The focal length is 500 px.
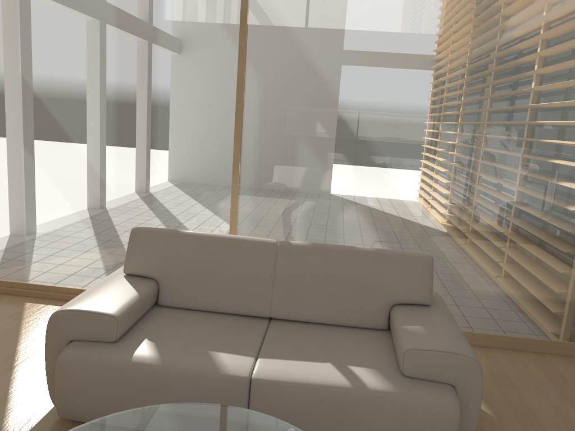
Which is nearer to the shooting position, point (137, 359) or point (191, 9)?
point (137, 359)

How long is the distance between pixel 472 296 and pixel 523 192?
82 cm

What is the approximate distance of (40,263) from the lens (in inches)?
155

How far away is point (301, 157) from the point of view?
140 inches

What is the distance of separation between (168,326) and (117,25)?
223 cm

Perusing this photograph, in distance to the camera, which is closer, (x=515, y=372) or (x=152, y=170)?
(x=515, y=372)

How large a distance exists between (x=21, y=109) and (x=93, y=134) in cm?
59

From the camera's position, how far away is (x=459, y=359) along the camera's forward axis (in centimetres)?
222

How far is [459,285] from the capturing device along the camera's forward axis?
3605 mm

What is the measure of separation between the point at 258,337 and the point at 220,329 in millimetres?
212

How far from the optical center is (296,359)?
236 cm

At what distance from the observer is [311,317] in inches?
109

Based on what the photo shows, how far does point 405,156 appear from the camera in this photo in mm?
3479

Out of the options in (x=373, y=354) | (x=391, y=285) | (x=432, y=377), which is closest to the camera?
(x=432, y=377)

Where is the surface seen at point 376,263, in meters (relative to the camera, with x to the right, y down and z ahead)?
(0.50, 0.27, 2.79)

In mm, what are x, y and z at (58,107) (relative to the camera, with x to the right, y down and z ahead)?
(-1703, -802, 3696)

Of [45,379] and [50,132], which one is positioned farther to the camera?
[50,132]

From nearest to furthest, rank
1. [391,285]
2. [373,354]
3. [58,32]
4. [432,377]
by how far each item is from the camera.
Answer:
1. [432,377]
2. [373,354]
3. [391,285]
4. [58,32]

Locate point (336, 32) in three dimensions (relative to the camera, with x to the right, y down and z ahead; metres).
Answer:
(0.33, -1.24, 3.37)

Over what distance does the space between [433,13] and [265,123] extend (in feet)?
4.37

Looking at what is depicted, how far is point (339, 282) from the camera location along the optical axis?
2776 millimetres

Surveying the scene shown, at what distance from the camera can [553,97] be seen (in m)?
3.31

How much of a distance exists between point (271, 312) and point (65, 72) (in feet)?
7.77
